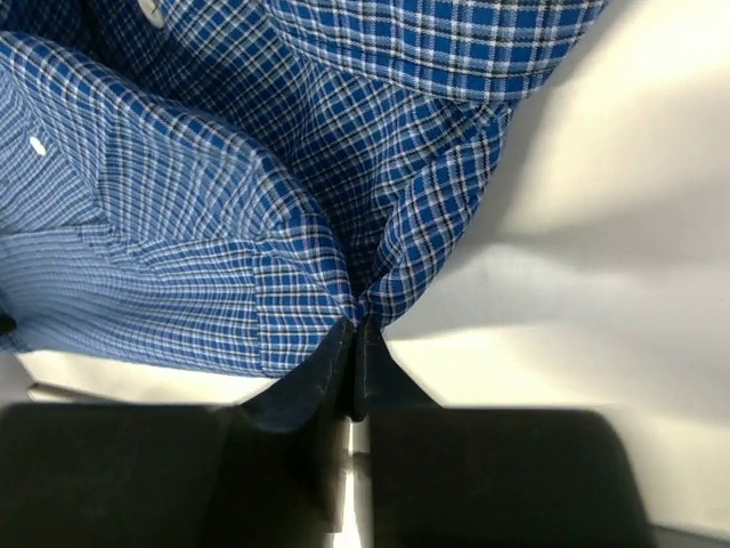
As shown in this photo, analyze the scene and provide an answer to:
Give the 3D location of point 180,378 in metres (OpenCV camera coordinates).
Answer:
(-0.158, 0.088, 0.362)

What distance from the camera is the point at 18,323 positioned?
43.0cm

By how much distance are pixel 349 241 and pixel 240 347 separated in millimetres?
88

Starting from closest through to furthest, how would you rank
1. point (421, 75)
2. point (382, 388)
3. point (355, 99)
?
point (382, 388)
point (421, 75)
point (355, 99)

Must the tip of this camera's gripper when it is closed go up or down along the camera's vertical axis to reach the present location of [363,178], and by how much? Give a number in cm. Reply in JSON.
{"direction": "up", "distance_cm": 5.2}

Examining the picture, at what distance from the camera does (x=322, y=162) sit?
16.7 cm

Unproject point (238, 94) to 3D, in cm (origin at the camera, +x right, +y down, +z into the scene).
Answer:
(-5.4, -7.0, 17.7)

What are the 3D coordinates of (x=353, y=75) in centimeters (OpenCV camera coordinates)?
(-0.7, -6.1, 14.1)

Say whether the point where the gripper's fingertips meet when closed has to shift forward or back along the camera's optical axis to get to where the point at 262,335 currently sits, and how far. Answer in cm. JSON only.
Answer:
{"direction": "forward", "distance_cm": 5.6}

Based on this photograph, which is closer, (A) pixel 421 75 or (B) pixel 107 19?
(A) pixel 421 75

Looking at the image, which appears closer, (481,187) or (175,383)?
(481,187)

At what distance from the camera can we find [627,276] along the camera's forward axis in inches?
5.38

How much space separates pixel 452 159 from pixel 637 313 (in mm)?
77

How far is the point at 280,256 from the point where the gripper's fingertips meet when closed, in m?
0.048

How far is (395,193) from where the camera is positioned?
15.0 centimetres

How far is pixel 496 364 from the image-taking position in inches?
7.15

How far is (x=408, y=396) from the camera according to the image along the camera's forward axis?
8.2 cm

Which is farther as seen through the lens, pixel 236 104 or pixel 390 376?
pixel 236 104

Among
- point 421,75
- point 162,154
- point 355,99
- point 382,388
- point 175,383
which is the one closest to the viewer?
point 382,388

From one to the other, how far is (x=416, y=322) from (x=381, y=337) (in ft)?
0.236

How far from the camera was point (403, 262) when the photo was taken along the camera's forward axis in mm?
140

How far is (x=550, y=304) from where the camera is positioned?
0.509ft

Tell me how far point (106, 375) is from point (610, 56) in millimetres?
512

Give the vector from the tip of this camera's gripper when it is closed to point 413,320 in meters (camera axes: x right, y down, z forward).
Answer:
(0.022, 0.002, 0.044)

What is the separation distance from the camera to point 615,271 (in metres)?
0.138

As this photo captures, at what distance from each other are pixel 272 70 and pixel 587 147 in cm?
11.3

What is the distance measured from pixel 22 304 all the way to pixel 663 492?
0.509 m
